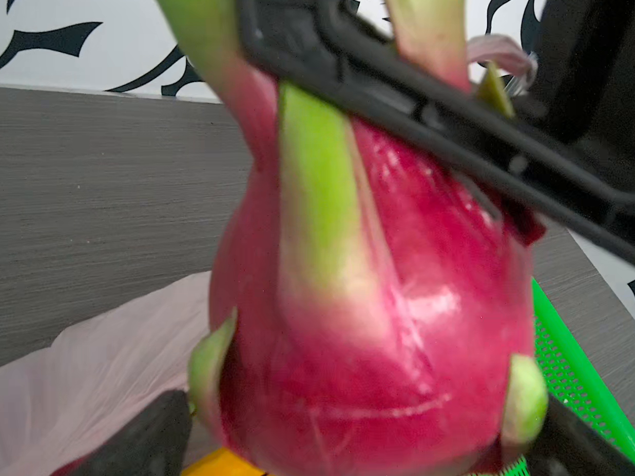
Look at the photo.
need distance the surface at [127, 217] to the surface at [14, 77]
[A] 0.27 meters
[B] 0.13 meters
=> A
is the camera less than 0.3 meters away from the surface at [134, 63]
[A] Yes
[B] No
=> B
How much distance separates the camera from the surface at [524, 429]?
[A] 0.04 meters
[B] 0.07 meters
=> B
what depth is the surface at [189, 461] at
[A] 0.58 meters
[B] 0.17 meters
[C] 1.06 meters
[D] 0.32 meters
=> D
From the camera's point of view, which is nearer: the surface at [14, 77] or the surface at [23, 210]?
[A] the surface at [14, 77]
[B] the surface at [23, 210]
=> B
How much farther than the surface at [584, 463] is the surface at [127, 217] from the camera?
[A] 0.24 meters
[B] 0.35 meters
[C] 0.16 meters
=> B
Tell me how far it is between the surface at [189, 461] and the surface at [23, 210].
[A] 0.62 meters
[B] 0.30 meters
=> B
